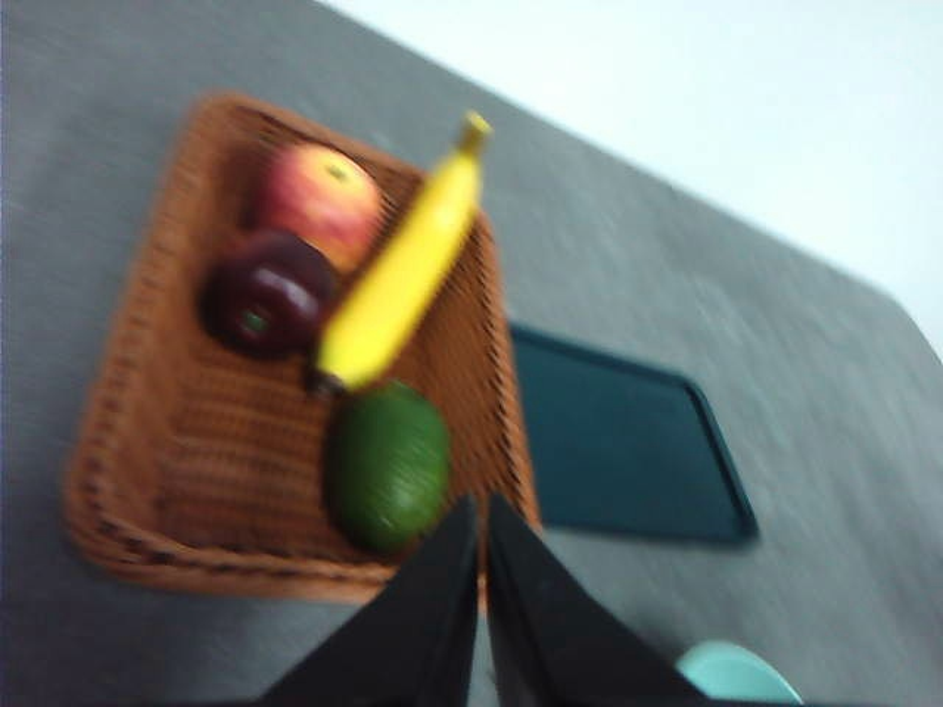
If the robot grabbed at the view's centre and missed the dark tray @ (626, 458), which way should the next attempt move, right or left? Right
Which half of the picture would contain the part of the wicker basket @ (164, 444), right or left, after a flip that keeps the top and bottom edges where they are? Right
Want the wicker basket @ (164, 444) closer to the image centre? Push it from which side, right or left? Left
